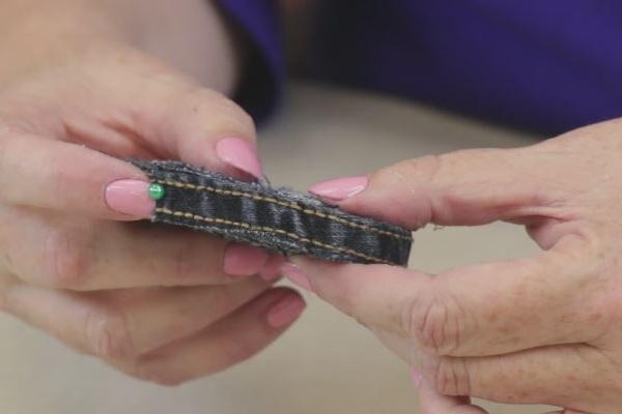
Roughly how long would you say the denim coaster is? 7.5 cm.
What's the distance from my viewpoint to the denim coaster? 33.3 cm.
